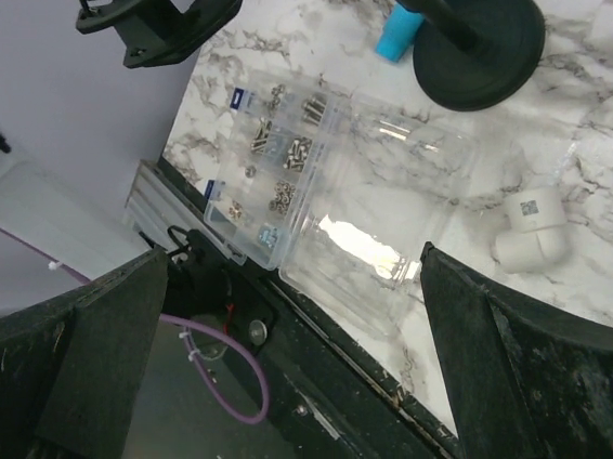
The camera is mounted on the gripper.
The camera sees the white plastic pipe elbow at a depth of 30 cm.
